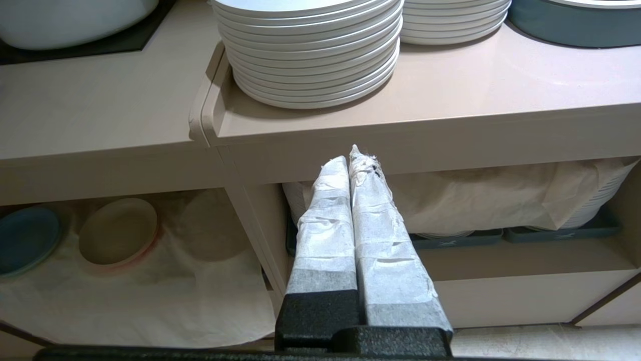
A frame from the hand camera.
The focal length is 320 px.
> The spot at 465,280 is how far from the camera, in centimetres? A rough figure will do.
The distance from the camera to the spot at 465,280 is 75 centimetres.
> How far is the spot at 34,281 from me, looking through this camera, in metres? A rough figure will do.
The spot at 34,281 is at a depth of 0.77 metres.
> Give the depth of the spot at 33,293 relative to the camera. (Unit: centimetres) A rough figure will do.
The estimated depth of the spot at 33,293 from the camera is 77 centimetres.
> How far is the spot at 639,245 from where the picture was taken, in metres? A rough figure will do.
The distance between the lens and the spot at 639,245 is 0.78 metres.
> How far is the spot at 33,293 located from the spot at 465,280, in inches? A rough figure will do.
distance from the spot at 33,293 to the spot at 465,280 is roughly 41 inches
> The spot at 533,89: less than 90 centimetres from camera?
Yes
